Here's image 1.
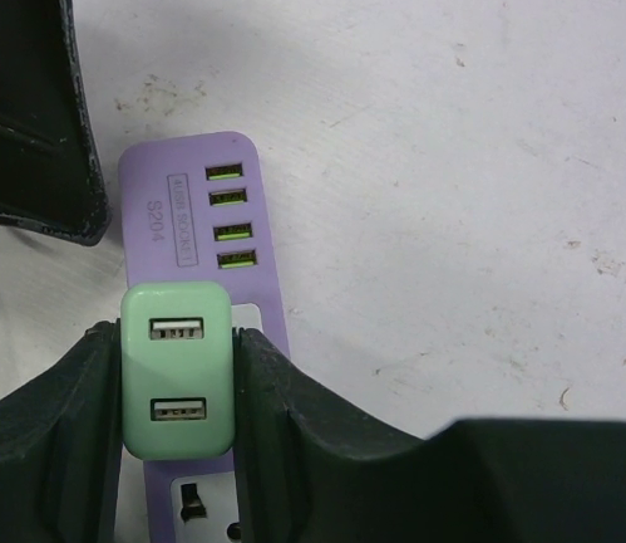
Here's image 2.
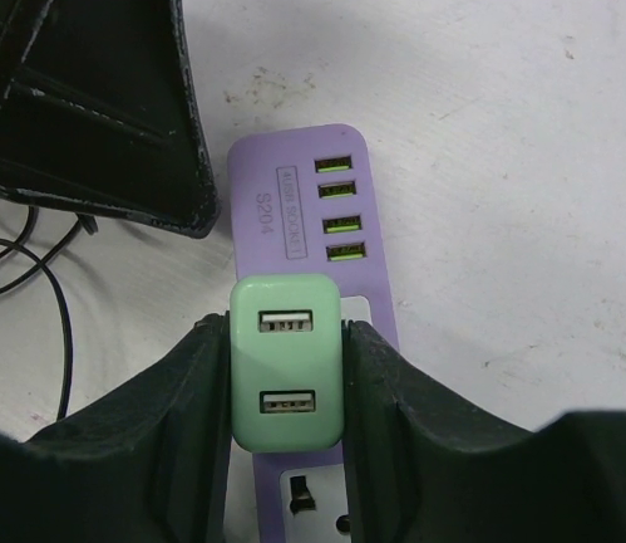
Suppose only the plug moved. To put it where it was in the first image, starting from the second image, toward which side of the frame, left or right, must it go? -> left
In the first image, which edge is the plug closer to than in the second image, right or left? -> left
